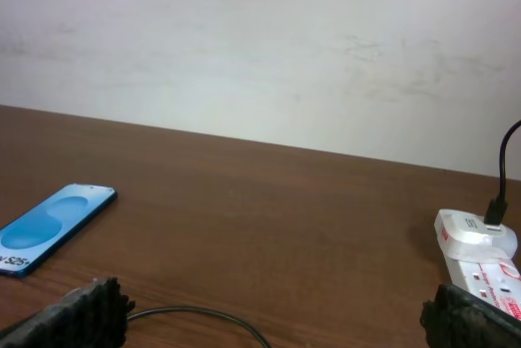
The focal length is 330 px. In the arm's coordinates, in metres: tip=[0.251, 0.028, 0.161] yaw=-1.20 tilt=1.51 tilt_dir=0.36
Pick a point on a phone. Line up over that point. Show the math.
Phone: pixel (9, 254)
Spot straight below the gripper: below the picture
Error right in the picture ≈ -0.262 m
Error up in the picture ≈ 0.180 m
Picture right, in the arm's axes = (cos(yaw), sin(yaw)) = (cos(-1.20), sin(-1.20)) = (0.362, -0.932)
Picture up, in the arm's axes = (-sin(yaw), cos(yaw)) = (0.932, 0.362)
Move = error right * picture right + error up * picture up = -0.262 * (0.362, -0.932) + 0.180 * (0.932, 0.362) = (0.073, 0.309) m
New position = tip + move = (0.251, 0.028) + (0.073, 0.309) = (0.324, 0.337) m
Distance to move = sqrt(0.073^2 + 0.309^2) = 0.318 m
Already lined up (within 0.02 m)? 0.318 >= 0.02, so no
